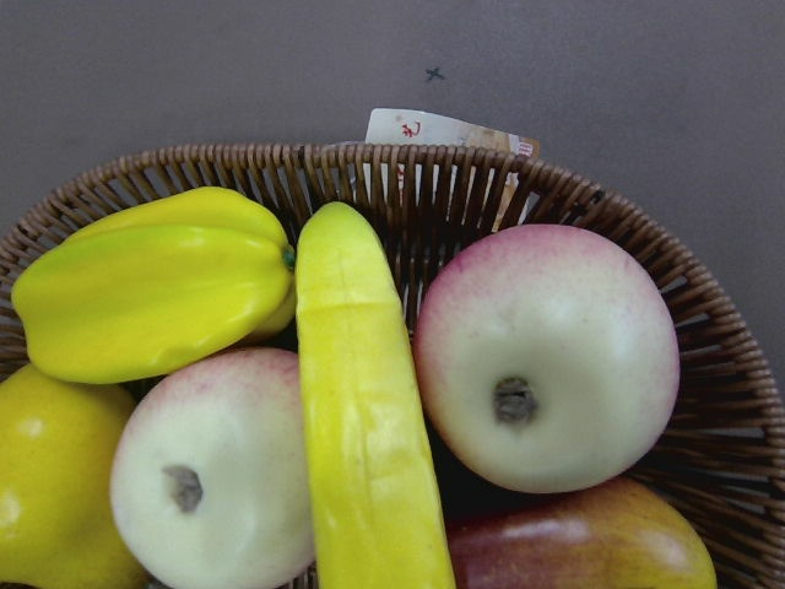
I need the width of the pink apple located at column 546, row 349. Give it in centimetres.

7.3 cm, roughly.

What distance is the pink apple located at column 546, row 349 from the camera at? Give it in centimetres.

Approximately 15.1 cm.

